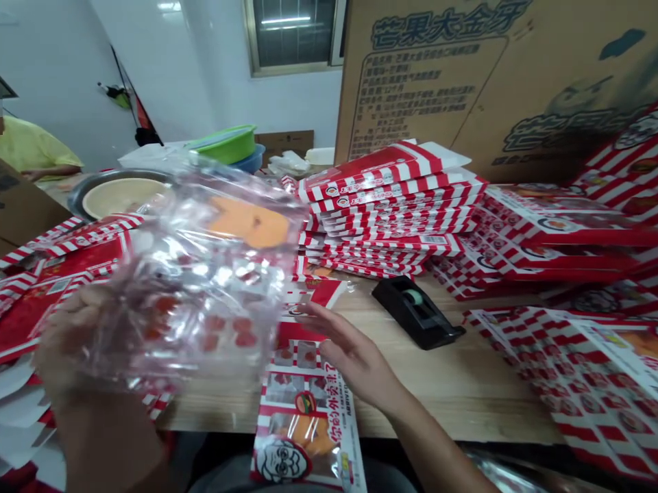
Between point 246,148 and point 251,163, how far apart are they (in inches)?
2.86

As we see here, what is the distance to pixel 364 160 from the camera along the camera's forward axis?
404 millimetres

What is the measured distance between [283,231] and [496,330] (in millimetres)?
454

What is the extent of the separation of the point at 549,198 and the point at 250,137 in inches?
31.51

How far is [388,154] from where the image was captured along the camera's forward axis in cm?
38.3

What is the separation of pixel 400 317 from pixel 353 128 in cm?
45.2

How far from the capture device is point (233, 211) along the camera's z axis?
7.33 inches

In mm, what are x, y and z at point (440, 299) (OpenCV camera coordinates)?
(214, 145, 516)

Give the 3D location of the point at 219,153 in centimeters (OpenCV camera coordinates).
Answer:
(-37.1, -42.4, 65.9)

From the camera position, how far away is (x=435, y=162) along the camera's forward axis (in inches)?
13.25

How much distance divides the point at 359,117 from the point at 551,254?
0.398 meters

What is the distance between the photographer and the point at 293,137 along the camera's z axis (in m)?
1.769

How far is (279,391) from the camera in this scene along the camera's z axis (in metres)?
0.309

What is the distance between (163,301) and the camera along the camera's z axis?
13.7 centimetres

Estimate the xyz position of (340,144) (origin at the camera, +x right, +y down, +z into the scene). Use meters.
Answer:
(0.015, -0.243, 0.405)

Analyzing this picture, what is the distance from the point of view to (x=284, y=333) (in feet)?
1.173

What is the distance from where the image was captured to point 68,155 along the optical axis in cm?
85.0

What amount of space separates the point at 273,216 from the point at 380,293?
351 millimetres
